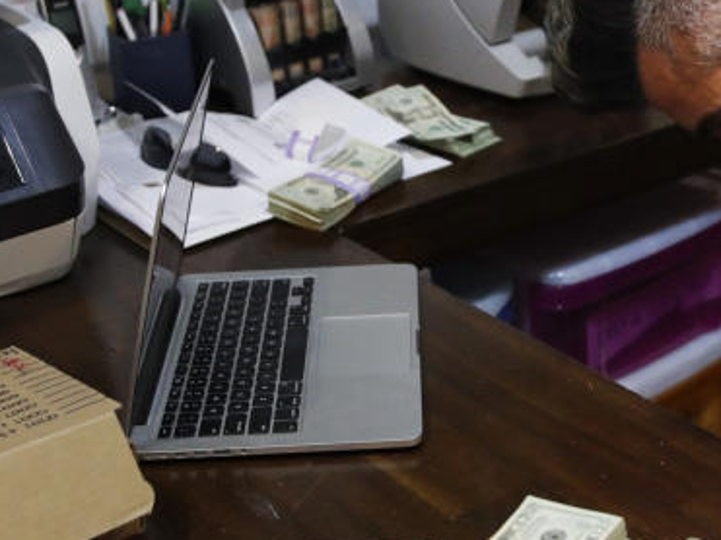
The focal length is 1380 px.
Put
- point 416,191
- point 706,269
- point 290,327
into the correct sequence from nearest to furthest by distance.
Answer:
point 290,327
point 416,191
point 706,269

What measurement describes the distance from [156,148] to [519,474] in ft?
2.68

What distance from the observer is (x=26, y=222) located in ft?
4.70

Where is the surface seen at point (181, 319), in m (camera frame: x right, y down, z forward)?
(-0.18, 0.05, 1.40)

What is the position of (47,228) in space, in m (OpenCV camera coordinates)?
(-0.32, -0.04, 1.45)

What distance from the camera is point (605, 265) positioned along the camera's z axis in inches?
80.2

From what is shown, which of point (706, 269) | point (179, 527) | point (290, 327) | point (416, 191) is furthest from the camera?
point (706, 269)

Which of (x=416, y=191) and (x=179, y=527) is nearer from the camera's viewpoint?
(x=179, y=527)

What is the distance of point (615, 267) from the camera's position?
80.4 inches

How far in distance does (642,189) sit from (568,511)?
1.00 metres

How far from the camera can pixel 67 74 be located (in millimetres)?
1511

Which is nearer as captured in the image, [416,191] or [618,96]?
[618,96]

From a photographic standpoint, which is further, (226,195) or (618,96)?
(226,195)

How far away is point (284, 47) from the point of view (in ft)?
6.35

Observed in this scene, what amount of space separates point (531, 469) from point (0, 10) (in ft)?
2.74

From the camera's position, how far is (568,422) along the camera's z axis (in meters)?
1.16

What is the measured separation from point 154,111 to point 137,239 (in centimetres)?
34

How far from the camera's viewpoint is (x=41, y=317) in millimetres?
1458

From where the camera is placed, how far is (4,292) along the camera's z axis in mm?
1497

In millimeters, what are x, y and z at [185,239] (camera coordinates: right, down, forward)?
(-192, -32, 1570)

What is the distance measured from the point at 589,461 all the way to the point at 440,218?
617mm

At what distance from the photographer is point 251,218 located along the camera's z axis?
1.62 meters

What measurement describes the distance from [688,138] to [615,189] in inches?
5.8
